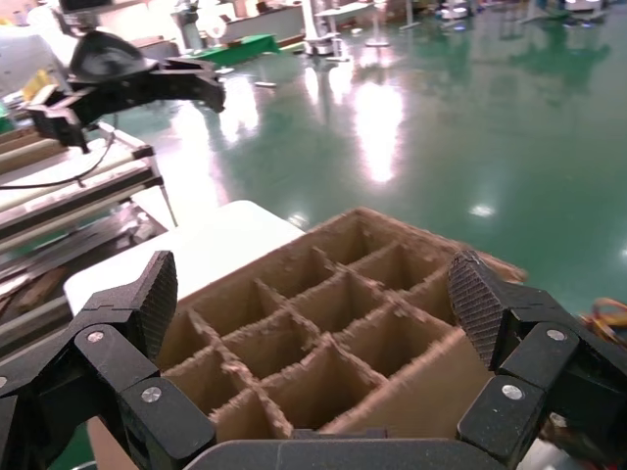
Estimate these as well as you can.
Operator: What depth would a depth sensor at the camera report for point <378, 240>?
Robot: 61.8 centimetres
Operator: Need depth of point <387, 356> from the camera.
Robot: 49.3 centimetres
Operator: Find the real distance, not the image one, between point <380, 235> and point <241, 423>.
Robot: 32.4 centimetres
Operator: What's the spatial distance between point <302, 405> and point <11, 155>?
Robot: 183.0 centimetres
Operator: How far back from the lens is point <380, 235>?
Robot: 61.4 centimetres
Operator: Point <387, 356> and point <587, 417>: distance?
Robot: 40.6 centimetres
